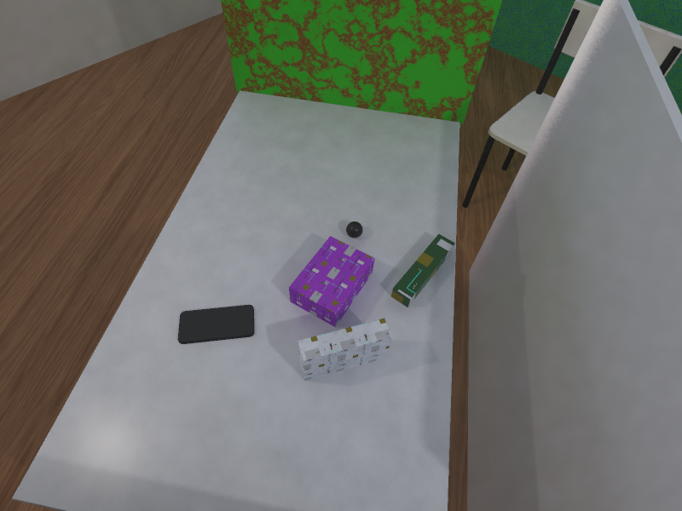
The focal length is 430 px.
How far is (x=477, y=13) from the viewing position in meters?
1.066

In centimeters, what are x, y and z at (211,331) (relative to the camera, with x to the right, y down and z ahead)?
(-25.9, 15.3, 87.0)

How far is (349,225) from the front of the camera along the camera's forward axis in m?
1.014

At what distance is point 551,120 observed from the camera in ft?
4.011

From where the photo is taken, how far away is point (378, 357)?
84.2cm

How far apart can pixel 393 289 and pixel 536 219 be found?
54.7 centimetres

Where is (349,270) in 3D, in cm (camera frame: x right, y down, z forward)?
(1.9, 3.1, 90.8)

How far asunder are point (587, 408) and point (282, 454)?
0.553 m

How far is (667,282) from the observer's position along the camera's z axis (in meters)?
0.630

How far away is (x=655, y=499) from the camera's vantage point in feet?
1.907

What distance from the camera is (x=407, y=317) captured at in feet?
3.004

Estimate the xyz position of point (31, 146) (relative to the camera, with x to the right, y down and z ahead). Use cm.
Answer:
(-164.2, -58.1, 229.6)

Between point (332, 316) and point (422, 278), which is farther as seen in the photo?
point (422, 278)

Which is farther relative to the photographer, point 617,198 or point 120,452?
point 617,198

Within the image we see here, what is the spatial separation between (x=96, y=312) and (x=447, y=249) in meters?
1.457

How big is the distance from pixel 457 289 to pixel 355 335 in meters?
1.187

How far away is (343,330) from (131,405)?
40.8 centimetres

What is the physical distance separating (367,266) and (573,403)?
48.1 cm

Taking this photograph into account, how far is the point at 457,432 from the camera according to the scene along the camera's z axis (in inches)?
59.76

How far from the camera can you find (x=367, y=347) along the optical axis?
785mm

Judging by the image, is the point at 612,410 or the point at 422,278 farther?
the point at 422,278
